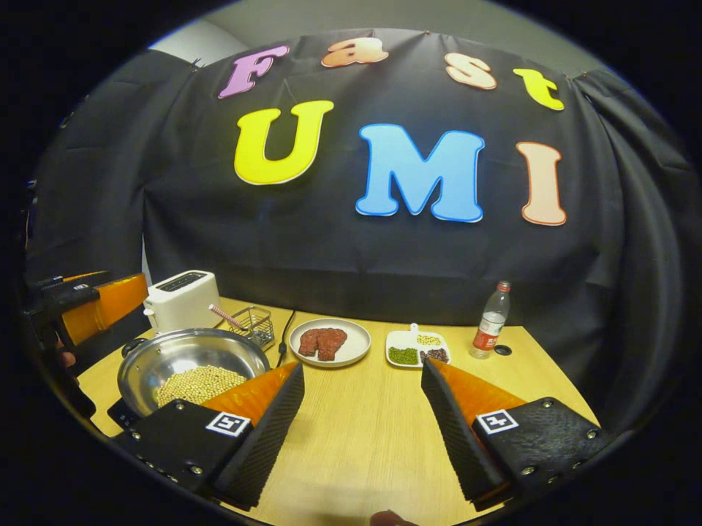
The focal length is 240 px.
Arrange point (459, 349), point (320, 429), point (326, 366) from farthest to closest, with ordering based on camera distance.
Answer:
point (459, 349) → point (326, 366) → point (320, 429)

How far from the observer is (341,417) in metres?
0.332

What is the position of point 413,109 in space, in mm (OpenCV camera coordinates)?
(177, -513, 538)

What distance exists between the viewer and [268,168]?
638mm

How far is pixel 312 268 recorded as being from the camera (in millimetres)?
686

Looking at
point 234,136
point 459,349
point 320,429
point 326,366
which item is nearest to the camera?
point 320,429

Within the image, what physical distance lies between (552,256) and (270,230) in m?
0.877

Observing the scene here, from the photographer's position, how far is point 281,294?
729 mm

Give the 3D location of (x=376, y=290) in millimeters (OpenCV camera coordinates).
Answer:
(74, 89, 668)

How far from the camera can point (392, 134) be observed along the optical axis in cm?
56.1

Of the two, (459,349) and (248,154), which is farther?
(248,154)

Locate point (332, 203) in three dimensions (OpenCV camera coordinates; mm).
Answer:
(-52, -187, 632)

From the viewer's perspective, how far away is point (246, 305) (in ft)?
2.440

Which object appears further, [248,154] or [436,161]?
[248,154]

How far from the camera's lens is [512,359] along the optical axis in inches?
17.92

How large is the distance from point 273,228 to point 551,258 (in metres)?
0.868

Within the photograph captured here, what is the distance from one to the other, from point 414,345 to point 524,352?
0.326 meters

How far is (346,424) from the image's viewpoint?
0.317 m

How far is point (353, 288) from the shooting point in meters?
0.680

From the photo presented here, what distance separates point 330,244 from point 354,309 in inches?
9.09

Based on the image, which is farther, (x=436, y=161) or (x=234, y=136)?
(x=234, y=136)

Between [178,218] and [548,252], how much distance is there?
127.8 cm

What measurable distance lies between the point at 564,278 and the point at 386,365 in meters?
0.649
